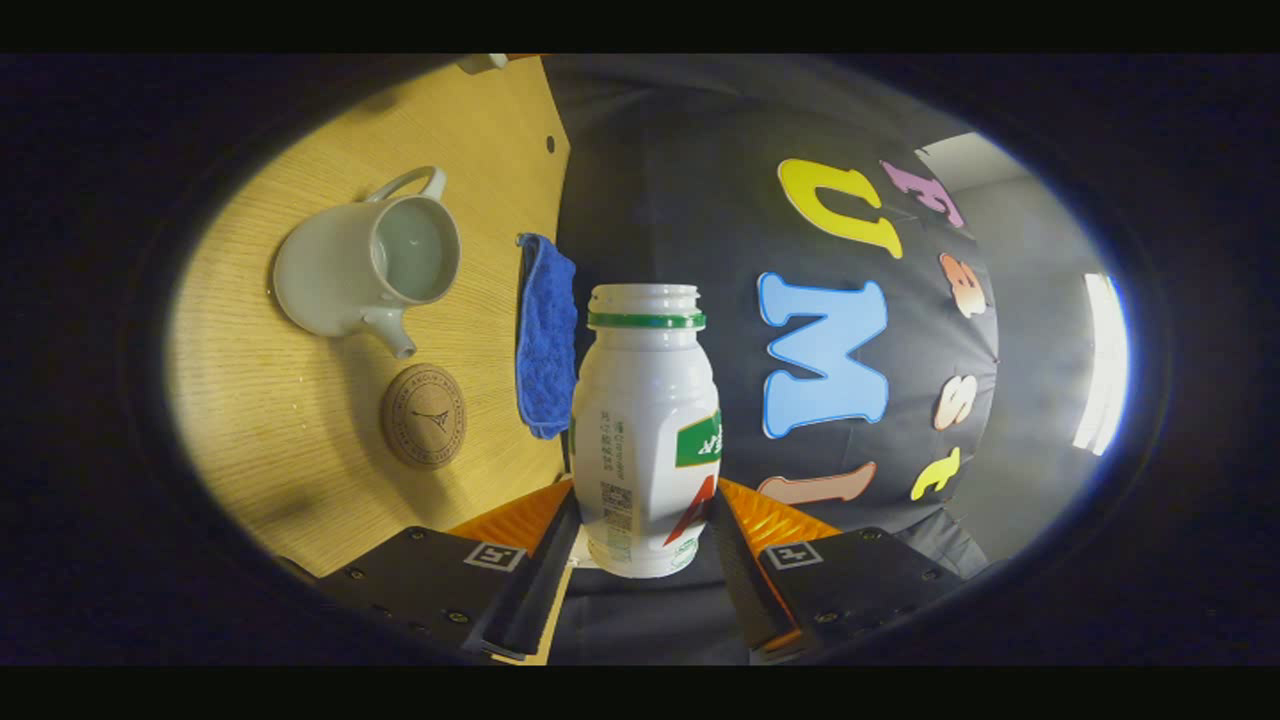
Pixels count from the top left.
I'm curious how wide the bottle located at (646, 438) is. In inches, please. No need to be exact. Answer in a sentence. From the image, the width of the bottle located at (646, 438) is estimated at 2 inches.
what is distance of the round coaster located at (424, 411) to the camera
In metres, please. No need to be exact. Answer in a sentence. The round coaster located at (424, 411) is at a depth of 0.16 metres.
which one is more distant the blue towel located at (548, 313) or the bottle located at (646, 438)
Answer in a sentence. Between the blue towel located at (548, 313) and the bottle located at (646, 438), the more distant from the lens is the blue towel.
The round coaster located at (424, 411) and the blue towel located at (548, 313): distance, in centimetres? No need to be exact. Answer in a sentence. Measured in 3D, the distance from the round coaster located at (424, 411) to the blue towel located at (548, 313) is 21 centimetres.
